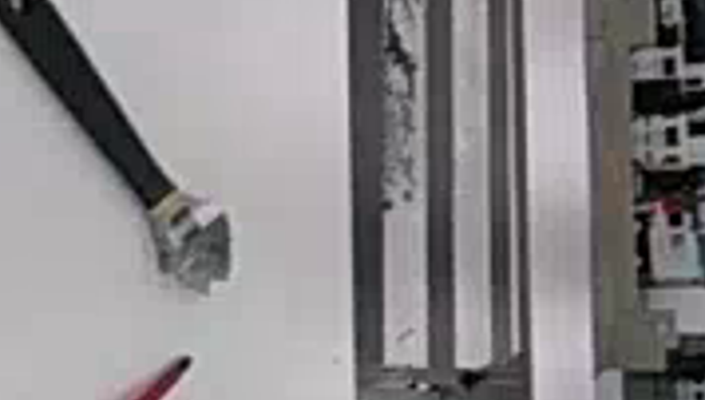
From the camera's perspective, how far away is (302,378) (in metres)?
0.574

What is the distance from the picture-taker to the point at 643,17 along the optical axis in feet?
22.203

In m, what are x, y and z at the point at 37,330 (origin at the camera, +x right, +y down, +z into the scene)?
(-0.127, 0.053, 0.367)

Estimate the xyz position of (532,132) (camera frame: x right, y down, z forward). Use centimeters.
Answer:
(27.3, -10.2, 127.4)

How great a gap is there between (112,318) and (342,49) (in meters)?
0.307

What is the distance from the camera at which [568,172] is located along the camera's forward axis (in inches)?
60.26

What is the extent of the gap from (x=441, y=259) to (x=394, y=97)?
71.6 centimetres

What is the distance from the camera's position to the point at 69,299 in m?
0.385

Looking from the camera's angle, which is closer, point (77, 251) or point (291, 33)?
point (77, 251)

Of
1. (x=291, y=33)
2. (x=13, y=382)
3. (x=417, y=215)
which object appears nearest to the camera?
(x=13, y=382)

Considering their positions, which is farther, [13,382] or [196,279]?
[196,279]

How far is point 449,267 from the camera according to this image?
129.12 inches

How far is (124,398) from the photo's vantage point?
0.415 m

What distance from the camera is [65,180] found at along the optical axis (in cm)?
38.3

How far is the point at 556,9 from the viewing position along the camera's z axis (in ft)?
4.823

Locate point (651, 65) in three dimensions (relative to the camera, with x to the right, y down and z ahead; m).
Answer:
(3.203, -1.445, 8.905)

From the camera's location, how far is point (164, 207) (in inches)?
16.86

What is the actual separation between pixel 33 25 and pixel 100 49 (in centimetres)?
5.1

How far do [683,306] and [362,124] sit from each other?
8.615 metres

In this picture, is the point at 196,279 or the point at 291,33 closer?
the point at 196,279

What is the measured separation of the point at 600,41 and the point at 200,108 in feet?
22.185

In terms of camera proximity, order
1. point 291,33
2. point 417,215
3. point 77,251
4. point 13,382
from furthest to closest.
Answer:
1. point 417,215
2. point 291,33
3. point 77,251
4. point 13,382

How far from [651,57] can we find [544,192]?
8258 millimetres
